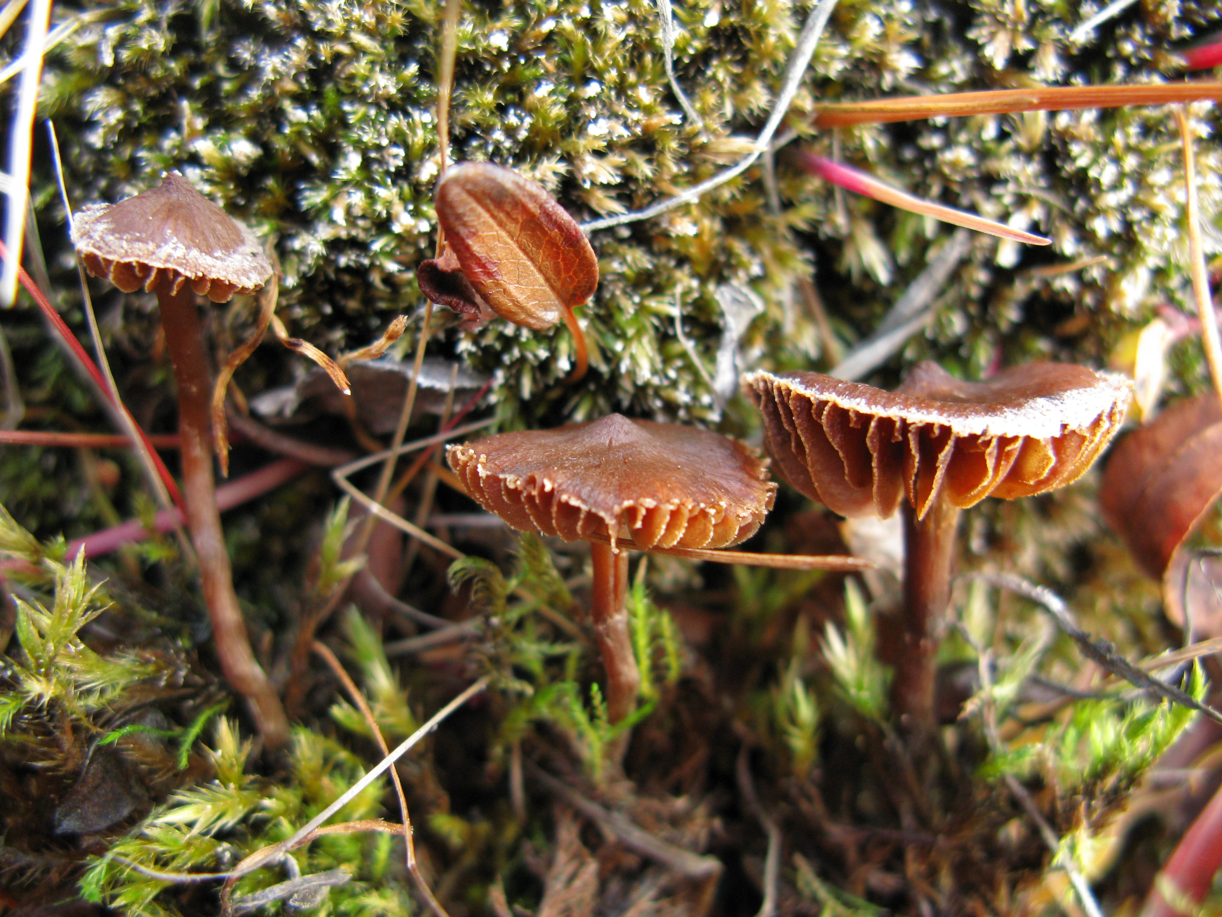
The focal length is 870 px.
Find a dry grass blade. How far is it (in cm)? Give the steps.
Location: (107, 378)
Endpoints: (48, 121), (187, 554)
Size in pixels = sqrt((187 - 48)**2 + (554 - 121)**2) = 455 px
Physical size ~ 3.4 cm
Depth = focal length * physical size / size in pixels = 870 * 3.4 / 455 = 6.5 cm
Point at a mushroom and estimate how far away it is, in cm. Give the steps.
Location: (180, 270)
Endpoints: (155, 187), (268, 745)
Size in pixels = sqrt((268 - 155)**2 + (745 - 187)**2) = 569 px
Physical size ~ 3.6 cm
Depth = focal length * physical size / size in pixels = 870 * 3.6 / 569 = 5.5 cm
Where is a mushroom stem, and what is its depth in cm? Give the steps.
Location: (208, 511)
Endpoints: (168, 280), (267, 746)
Size in pixels = sqrt((267 - 168)**2 + (746 - 280)**2) = 476 px
Physical size ~ 3.4 cm
Depth = focal length * physical size / size in pixels = 870 * 3.4 / 476 = 6.2 cm
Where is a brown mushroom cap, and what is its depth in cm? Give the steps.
Location: (938, 436)
Endpoints: (765, 439), (1121, 421)
Size in pixels = sqrt((1121 - 765)**2 + (439 - 421)**2) = 356 px
Physical size ~ 2.2 cm
Depth = focal length * physical size / size in pixels = 870 * 2.2 / 356 = 5.4 cm
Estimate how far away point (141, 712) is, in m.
0.06
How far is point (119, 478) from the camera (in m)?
0.07
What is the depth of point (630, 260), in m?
0.07
